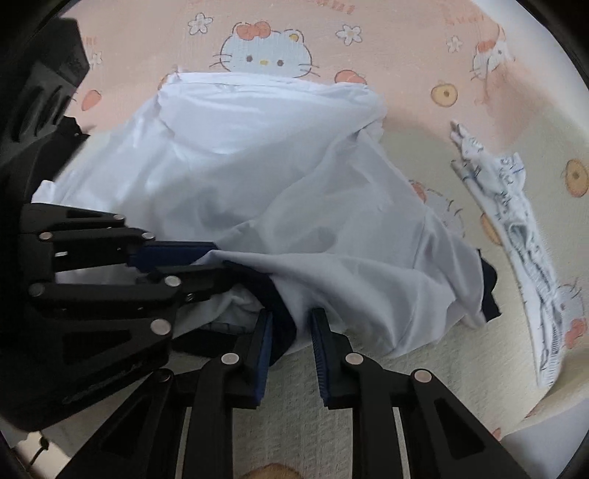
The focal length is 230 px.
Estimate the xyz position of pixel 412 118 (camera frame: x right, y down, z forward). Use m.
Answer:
(0.251, -0.287, 0.370)

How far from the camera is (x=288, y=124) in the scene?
10.69 inches

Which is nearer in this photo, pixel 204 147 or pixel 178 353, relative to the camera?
pixel 178 353

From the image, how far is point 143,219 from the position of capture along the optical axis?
0.169 meters

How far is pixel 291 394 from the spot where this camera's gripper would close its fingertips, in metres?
0.057

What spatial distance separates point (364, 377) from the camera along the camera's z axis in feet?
0.222

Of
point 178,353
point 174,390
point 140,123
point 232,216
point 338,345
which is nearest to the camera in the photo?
point 174,390

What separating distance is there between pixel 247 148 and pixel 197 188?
0.080m

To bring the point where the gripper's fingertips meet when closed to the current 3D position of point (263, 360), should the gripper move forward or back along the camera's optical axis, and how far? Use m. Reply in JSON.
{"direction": "back", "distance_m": 0.046}

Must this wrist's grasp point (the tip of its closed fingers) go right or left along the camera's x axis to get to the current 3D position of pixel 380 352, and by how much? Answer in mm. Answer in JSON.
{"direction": "right", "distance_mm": 57}

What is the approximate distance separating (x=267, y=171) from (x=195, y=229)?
3.57 inches

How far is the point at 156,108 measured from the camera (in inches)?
10.62

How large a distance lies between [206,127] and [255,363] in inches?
11.57

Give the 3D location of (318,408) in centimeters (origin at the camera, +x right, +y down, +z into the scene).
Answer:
(1.7, 10.4, 12.8)

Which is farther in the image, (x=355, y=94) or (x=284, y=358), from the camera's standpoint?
(x=355, y=94)

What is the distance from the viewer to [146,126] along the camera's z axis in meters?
0.246

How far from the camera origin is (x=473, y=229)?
23.0cm

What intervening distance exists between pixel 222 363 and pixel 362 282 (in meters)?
0.087

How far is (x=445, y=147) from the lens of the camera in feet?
1.071

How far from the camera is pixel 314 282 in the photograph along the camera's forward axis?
0.118m

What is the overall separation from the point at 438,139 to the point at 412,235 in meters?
0.345

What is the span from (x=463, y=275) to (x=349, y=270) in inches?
4.07

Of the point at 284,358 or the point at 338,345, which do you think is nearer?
the point at 338,345

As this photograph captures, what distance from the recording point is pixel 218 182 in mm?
197

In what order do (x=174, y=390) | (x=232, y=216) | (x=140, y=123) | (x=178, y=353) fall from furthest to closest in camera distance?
(x=140, y=123)
(x=232, y=216)
(x=178, y=353)
(x=174, y=390)

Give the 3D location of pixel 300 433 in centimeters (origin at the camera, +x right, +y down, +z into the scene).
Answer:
(0.4, 12.1, 11.9)

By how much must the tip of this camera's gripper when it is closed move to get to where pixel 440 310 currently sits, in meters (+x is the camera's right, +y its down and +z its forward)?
(0.100, 0.002, 0.001)
